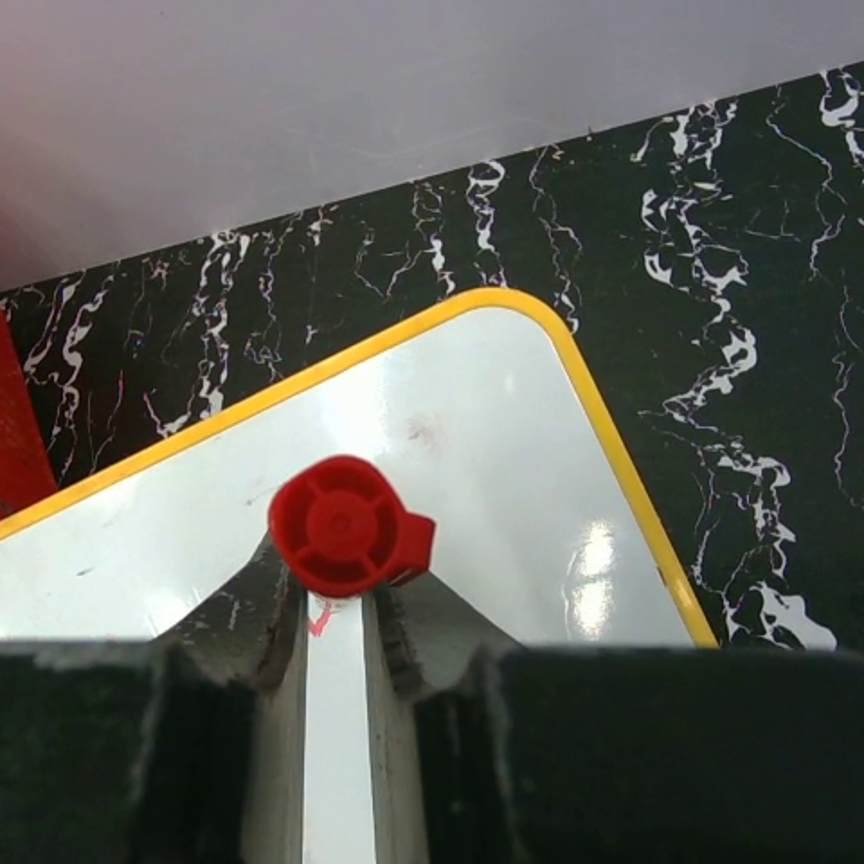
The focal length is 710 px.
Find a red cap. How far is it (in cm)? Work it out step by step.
Location: (344, 531)
Edge pixels: (302, 581), (393, 490)
Size in pixels = √((393 - 302)² + (581 - 490)²) = 129 px
True size ≈ 1.6 cm
Depth = focal length · true size / size in pixels = 710 · 1.6 / 129 = 8.8 cm
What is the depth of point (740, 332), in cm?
38.0
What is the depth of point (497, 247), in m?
0.47
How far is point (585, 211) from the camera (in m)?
0.46
